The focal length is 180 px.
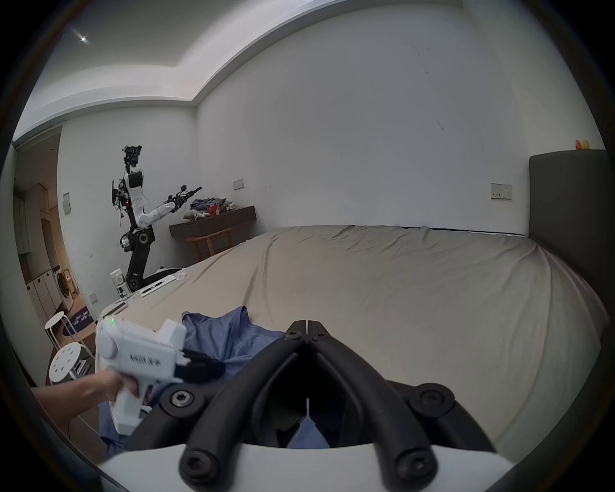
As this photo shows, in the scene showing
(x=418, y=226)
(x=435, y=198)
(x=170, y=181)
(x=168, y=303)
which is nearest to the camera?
(x=168, y=303)

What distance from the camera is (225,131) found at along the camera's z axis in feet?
5.19

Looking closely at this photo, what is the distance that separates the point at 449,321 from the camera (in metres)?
0.31

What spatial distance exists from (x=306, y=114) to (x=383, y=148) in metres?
0.64

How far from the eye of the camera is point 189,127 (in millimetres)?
1732

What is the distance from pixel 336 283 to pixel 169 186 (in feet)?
7.20

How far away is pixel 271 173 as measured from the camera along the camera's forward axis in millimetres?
1479

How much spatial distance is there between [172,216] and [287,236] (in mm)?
1593

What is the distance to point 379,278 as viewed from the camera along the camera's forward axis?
55.7cm

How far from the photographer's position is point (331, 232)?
1.18m

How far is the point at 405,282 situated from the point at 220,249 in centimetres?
145.1

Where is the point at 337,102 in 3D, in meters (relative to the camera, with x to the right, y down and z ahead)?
(0.210, -0.998, 0.996)

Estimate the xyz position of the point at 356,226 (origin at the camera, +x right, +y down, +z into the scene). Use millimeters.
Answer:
(335, -133, 1215)

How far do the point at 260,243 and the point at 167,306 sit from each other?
2.373 feet

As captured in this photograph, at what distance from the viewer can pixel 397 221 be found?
1.09m

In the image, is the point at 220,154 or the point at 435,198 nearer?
the point at 435,198

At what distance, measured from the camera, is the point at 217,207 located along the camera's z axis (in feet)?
4.79

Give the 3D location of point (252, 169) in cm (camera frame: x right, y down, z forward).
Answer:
(-51.8, -72.3, 156.7)

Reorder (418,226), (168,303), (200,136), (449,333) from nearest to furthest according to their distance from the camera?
(449,333)
(168,303)
(418,226)
(200,136)

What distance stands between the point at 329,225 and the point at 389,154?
66.7cm

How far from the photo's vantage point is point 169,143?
1570mm

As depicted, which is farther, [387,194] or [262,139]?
[262,139]

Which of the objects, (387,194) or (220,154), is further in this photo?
(220,154)
